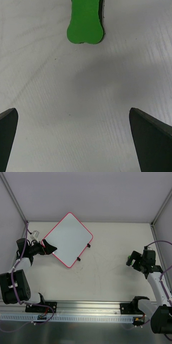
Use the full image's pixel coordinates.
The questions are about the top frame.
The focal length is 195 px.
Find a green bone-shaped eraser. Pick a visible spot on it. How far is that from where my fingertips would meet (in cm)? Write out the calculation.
Where the fingertips would meet: at (72, 113), depth ≈ 14.9 cm
Green bone-shaped eraser: at (87, 8), depth ≈ 20.5 cm
Ahead = object depth - fingertip depth = 20.5 - 14.9 = 5.6 cm
Right of the fingertips ≈ 1.5 cm
Down from the fingertips ≈ -10.4 cm
Distance = √(ahead² + right² + down²) = √(5.6² + 1.5² + (-10.4)²) = 11.9 cm
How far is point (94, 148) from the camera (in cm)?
25.0
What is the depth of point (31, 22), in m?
0.244
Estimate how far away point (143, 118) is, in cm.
12.1
